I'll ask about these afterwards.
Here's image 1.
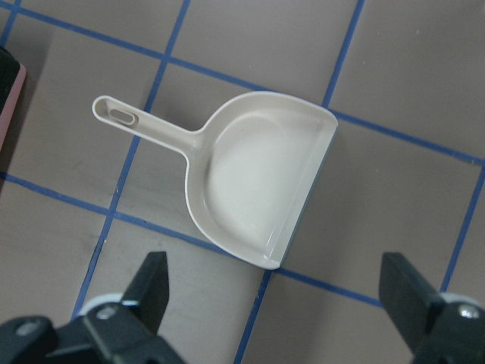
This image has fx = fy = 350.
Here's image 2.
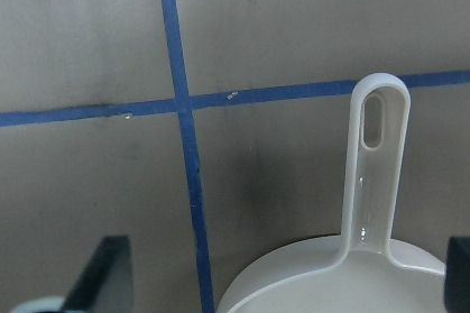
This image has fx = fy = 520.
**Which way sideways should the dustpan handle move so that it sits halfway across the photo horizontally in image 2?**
left

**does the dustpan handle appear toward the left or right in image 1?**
left

